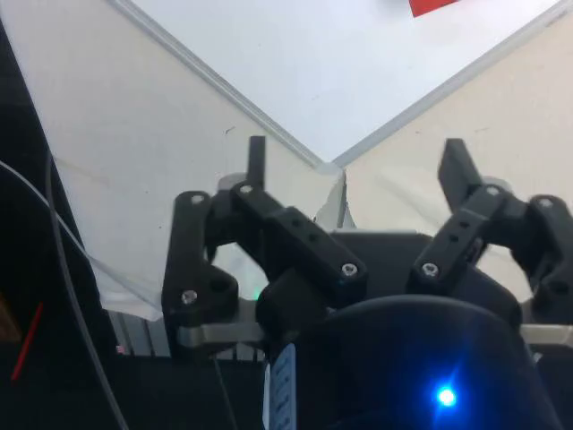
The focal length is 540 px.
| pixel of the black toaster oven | not found |
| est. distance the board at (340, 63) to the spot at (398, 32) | 66 millimetres |
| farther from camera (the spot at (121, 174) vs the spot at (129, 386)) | the spot at (129, 386) |
